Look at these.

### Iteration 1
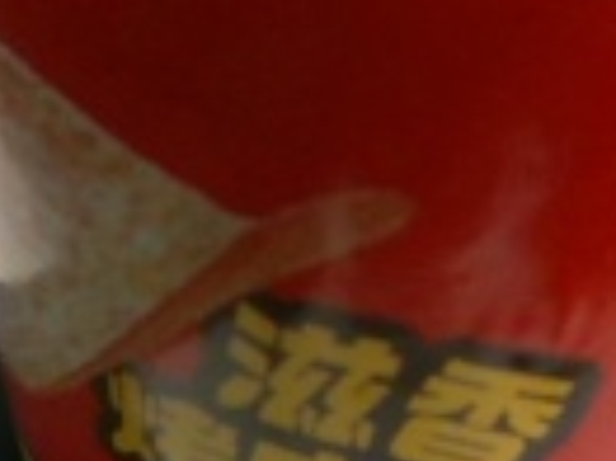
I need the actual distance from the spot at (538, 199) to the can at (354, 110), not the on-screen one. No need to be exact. 9 mm
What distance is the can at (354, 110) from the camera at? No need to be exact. 44 mm
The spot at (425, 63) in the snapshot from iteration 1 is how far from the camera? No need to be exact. 43 mm
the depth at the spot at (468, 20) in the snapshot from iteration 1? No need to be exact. 41 mm

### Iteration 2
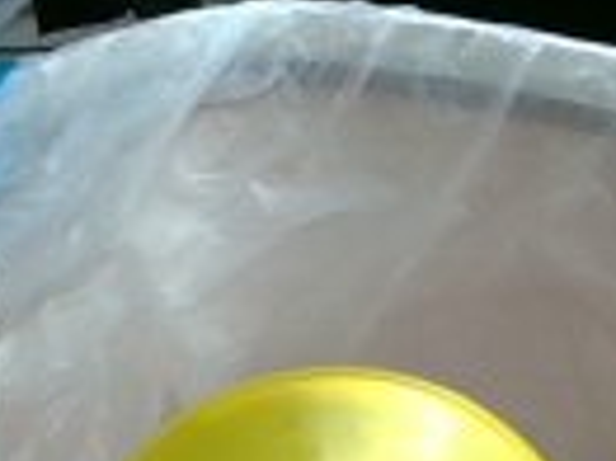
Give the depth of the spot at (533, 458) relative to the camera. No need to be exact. 147 mm

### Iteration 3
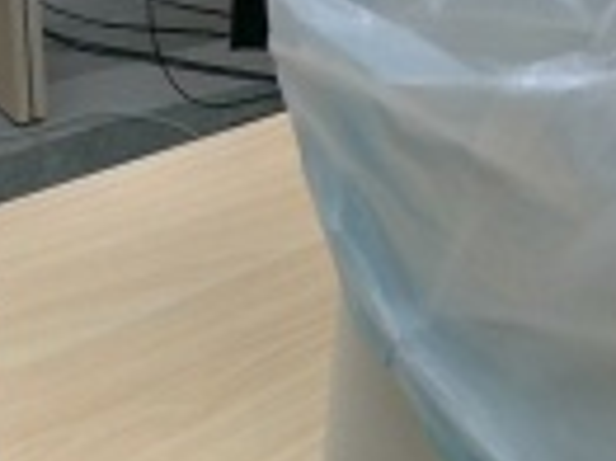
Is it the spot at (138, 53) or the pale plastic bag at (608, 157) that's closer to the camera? The pale plastic bag at (608, 157)
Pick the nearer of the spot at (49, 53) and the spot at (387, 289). The spot at (387, 289)
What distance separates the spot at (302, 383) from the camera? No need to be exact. 434 mm
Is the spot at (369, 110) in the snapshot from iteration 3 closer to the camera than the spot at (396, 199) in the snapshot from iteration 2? Yes
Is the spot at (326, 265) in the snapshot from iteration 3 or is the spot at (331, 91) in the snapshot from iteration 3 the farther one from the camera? The spot at (326, 265) in the snapshot from iteration 3
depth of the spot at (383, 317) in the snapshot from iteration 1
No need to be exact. 50 mm
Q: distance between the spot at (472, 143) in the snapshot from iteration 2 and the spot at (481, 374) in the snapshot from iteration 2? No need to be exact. 73 mm
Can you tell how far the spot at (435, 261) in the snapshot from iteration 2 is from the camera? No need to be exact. 279 mm
